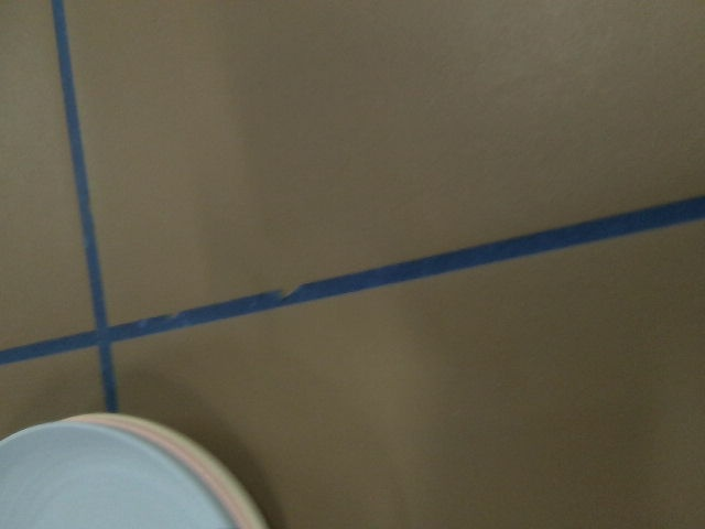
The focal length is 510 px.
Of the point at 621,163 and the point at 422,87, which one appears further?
the point at 422,87

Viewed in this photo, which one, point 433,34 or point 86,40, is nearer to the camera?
point 433,34

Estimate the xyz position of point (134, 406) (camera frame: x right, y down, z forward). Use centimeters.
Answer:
(-13.5, 8.8, 31.4)

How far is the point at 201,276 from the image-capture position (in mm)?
303

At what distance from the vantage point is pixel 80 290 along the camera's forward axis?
33.1 centimetres

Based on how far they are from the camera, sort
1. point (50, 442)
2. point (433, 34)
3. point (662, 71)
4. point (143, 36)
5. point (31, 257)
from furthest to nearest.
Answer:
point (31, 257)
point (143, 36)
point (50, 442)
point (433, 34)
point (662, 71)

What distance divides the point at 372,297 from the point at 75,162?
22.1 cm

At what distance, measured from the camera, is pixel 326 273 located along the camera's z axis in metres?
0.28

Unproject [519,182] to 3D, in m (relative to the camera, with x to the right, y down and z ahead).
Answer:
(0.081, -0.039, 0.249)

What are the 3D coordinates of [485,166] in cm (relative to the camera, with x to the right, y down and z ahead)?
(6.6, -4.8, 25.4)

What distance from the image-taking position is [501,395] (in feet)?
0.81

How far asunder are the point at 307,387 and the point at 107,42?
0.26 metres

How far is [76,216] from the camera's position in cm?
33.4

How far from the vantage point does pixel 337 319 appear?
27.6cm

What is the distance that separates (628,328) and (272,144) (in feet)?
0.68

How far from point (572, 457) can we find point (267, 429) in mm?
158

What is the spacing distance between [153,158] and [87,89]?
0.07 metres

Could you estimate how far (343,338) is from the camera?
274mm

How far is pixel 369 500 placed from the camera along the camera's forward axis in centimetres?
26.7

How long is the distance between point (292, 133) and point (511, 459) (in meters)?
0.20

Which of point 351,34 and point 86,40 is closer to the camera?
point 351,34

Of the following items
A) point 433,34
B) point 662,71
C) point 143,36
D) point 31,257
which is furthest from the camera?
point 31,257

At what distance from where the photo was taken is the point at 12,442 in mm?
285
